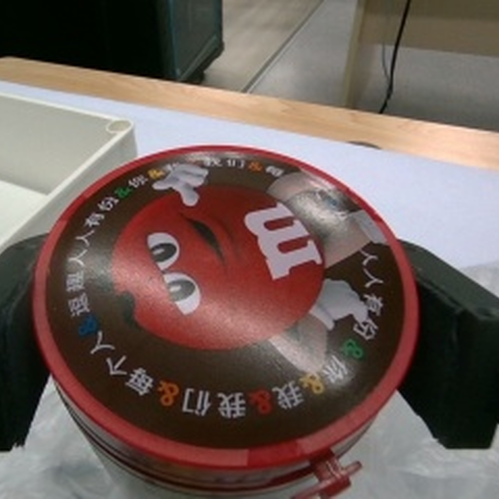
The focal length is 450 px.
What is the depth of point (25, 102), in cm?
34.3
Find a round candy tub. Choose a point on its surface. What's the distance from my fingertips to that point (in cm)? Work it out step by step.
Where the fingertips would meet: pixel (222, 275), depth ≈ 11.2 cm
Round candy tub: pixel (225, 292), depth ≈ 7.6 cm
Ahead = object depth - fingertip depth = 7.6 - 11.2 = -3.6 cm
Right of the fingertips ≈ -0.2 cm
Down from the fingertips ≈ 0.1 cm
Straight-line distance = √(ahead² + right² + down²) = √((-3.6)² + (-0.2)² + 0.1²) = 3.6 cm
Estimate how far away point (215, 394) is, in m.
0.064
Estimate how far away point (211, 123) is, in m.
0.456
